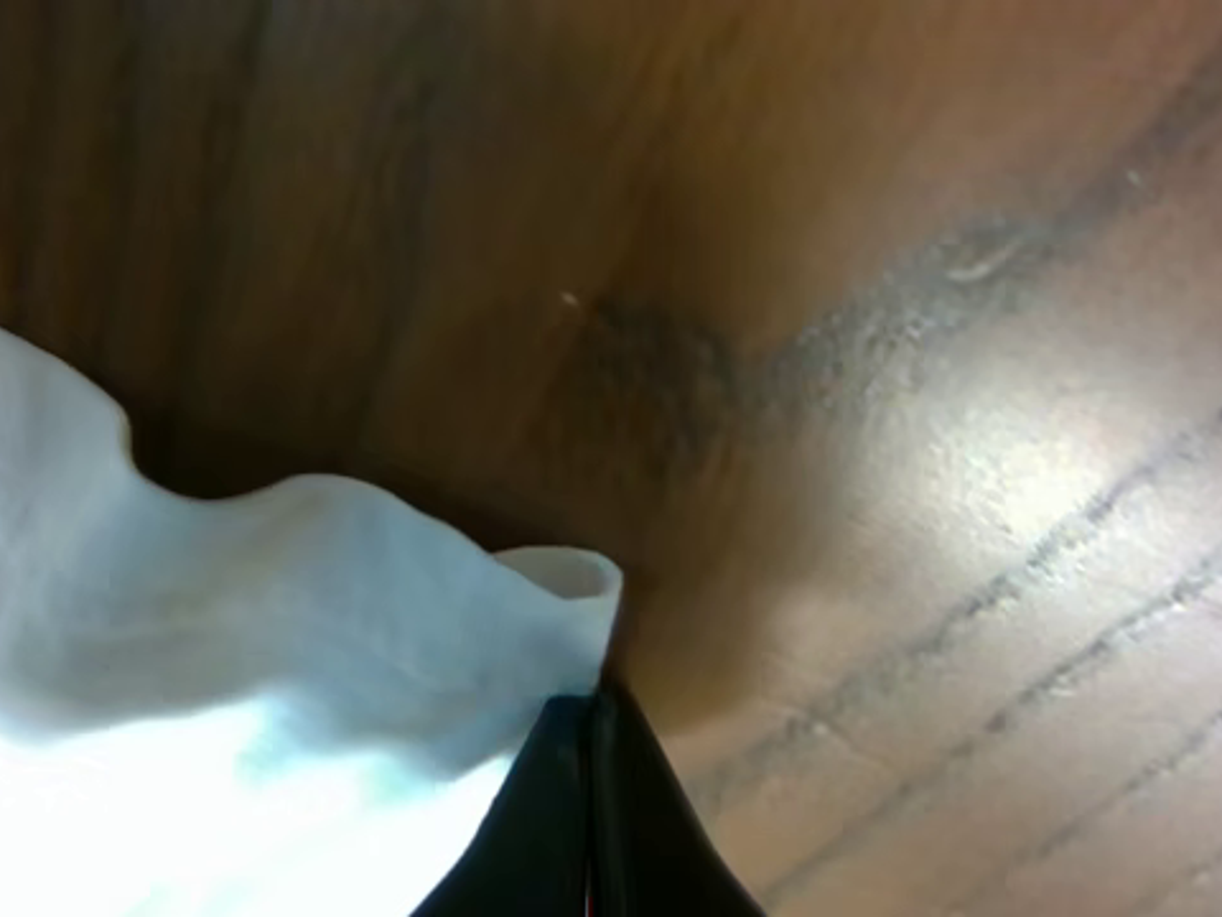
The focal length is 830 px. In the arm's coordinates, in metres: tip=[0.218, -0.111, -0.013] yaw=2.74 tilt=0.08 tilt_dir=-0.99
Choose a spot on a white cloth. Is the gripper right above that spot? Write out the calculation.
White cloth: at (159, 701)
Spot straight below the gripper: (590, 745)
Gap right in the image: about -0.052 m
Gap up in the image: about 0.004 m
Image right, in the arm's axes = (cos(yaw), sin(yaw)) = (cos(2.74), sin(2.74)) = (-0.920, 0.391)
Image up, in the arm's axes = (-sin(yaw), cos(yaw)) = (-0.391, -0.920)
Move = gap right * image right + gap up * image up = -0.052 * (-0.920, 0.391) + 0.004 * (-0.391, -0.920) = (0.046, -0.024) m
New position = tip + move = (0.218, -0.111) + (0.046, -0.024) = (0.264, -0.135) m
Distance to move = sqrt(0.046^2 + (-0.024)^2) = 0.052 m
Lined up (within 0.02 m)? 0.052 >= 0.02, so no
